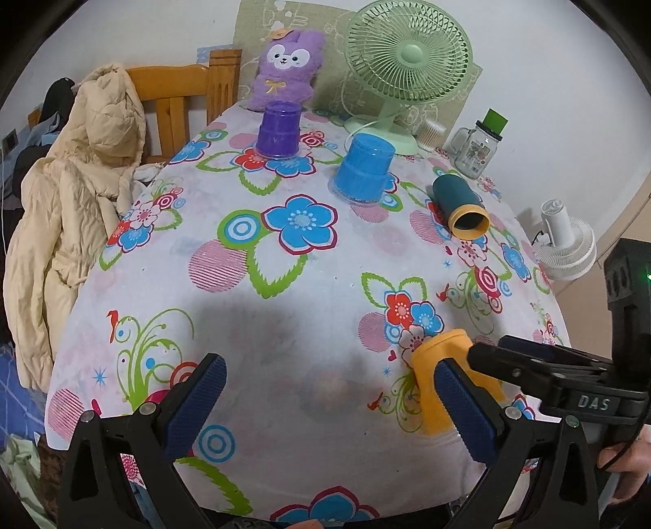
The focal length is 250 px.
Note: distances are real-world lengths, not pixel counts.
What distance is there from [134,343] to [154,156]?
71.2cm

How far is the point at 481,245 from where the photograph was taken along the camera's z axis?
0.34 metres

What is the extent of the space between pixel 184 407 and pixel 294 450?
112 mm

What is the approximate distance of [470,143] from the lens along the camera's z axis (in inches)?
17.45

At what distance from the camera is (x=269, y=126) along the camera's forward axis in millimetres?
291

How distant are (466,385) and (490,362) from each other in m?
0.06

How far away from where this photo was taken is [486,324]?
0.25 meters

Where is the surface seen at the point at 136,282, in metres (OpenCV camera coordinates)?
(-0.178, -0.002, 0.183)

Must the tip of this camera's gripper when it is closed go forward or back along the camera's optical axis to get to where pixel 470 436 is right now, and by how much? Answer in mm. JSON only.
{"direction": "back", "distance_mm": 62}

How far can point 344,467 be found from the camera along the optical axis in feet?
0.48

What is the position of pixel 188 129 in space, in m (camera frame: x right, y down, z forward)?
(-0.390, -0.434, 0.522)

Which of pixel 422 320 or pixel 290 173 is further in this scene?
pixel 290 173

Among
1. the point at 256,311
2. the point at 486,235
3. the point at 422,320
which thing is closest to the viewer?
the point at 256,311

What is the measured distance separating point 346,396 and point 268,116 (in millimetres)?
346

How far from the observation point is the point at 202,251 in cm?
21.9

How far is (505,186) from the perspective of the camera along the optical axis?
0.64 metres

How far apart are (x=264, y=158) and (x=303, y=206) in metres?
0.12

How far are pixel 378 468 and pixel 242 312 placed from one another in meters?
0.17

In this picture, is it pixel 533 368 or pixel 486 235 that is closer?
pixel 533 368

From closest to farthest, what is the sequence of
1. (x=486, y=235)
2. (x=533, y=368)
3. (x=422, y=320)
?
(x=533, y=368) < (x=422, y=320) < (x=486, y=235)

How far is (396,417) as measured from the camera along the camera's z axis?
0.582 feet

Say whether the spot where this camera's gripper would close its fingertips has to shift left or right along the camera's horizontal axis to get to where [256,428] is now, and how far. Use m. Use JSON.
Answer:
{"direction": "left", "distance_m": 0.050}

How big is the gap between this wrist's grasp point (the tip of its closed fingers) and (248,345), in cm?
8.3

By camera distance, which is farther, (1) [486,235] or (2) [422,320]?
(1) [486,235]

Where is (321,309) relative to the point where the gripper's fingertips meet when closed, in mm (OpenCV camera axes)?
(-6, -13, 86)

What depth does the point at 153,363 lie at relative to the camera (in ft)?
0.50

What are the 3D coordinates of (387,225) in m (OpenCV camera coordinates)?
(0.074, -0.073, 0.302)
